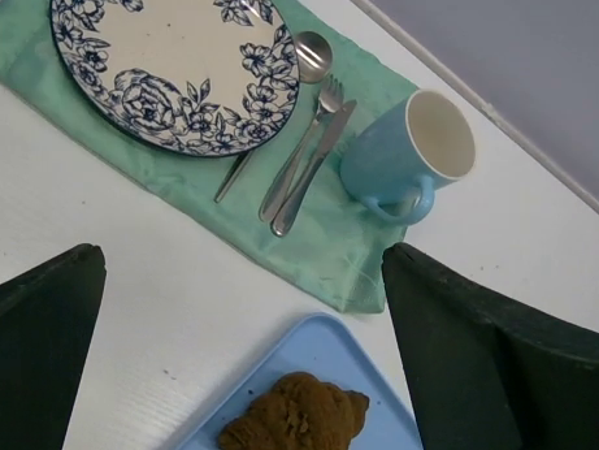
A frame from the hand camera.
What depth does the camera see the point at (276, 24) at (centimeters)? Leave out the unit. 47.1
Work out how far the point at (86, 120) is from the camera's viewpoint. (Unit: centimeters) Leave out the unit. 35.3
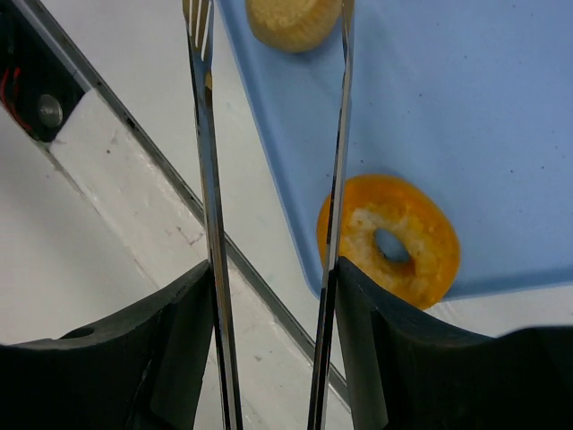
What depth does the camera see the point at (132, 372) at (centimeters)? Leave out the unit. 6.6
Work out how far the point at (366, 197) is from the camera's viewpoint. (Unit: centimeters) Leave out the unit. 21.7
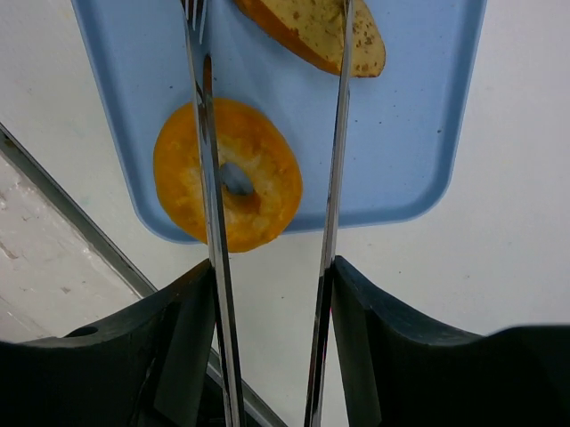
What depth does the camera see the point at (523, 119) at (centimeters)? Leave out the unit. 24.5
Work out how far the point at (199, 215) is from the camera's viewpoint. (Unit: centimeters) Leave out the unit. 20.6
